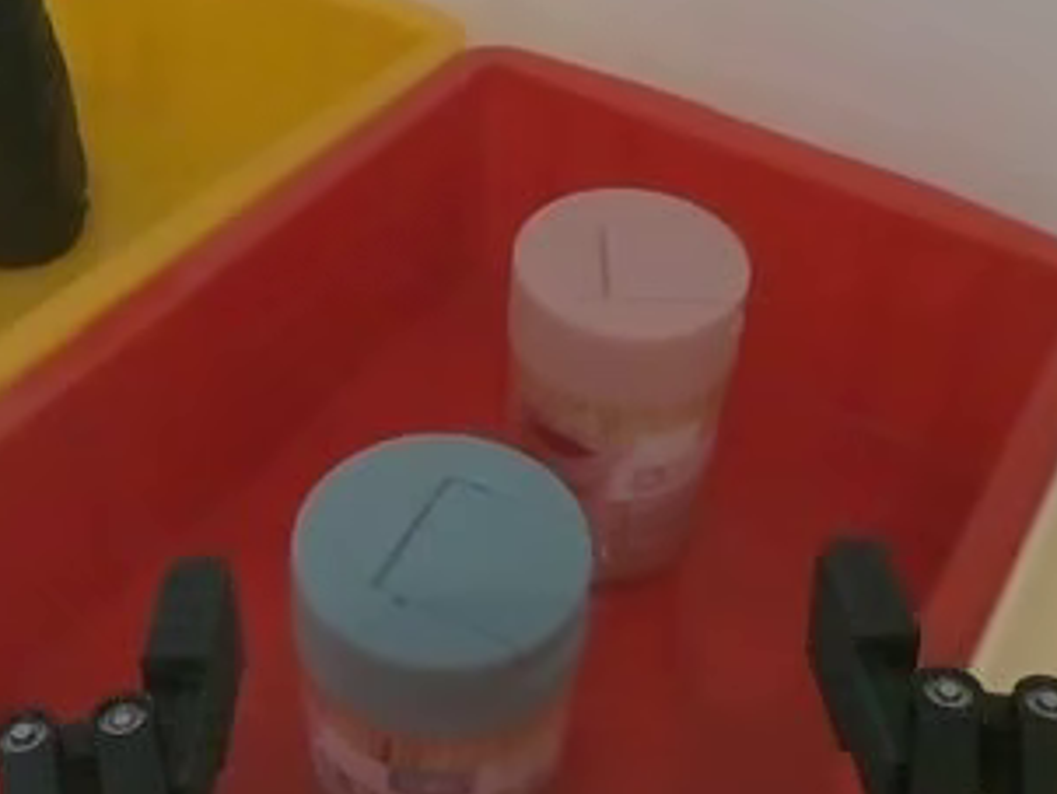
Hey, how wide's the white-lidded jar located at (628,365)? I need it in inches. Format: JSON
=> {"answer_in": 1.7}
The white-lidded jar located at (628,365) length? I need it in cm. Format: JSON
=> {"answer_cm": 8.5}
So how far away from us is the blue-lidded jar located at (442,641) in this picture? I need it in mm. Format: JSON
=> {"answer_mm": 211}
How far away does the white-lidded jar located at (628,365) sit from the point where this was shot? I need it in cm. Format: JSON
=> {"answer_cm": 27.4}
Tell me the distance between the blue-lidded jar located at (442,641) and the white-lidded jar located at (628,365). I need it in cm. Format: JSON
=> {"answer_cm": 8.3}
